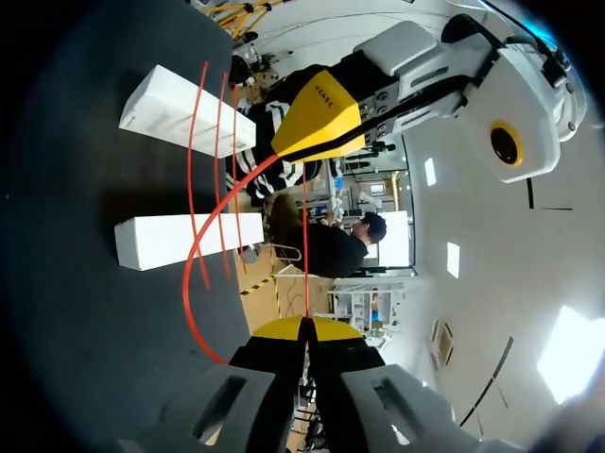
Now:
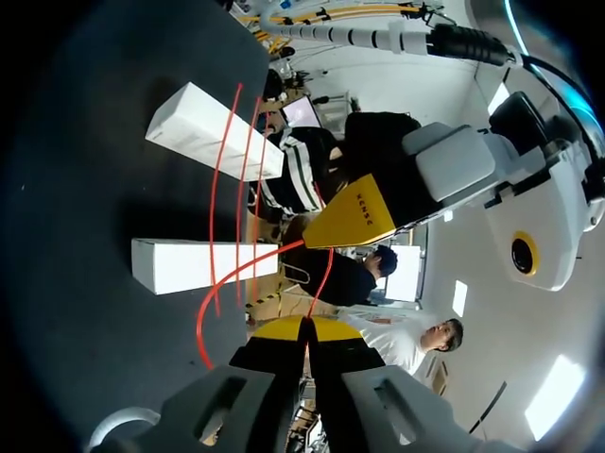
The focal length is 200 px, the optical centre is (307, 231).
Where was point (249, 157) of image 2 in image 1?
[220, 128]
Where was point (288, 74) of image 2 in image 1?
[254, 58]
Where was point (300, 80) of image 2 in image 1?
[266, 63]
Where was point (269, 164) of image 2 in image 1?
[242, 134]
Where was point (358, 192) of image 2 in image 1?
[316, 85]
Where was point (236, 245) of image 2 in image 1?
[219, 219]
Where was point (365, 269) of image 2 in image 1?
[354, 237]
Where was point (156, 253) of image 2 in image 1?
[137, 227]
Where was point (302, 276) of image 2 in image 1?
[292, 253]
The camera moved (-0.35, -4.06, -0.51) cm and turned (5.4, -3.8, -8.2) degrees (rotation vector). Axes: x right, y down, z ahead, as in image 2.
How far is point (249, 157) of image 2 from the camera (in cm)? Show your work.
In image 1: (220, 128)
Lens distortion: too large to triangulate
Depth by eye: about 33.2 cm
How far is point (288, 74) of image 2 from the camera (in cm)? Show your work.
In image 1: (254, 58)
Lens distortion: too large to triangulate
Depth by eye: about 158.3 cm
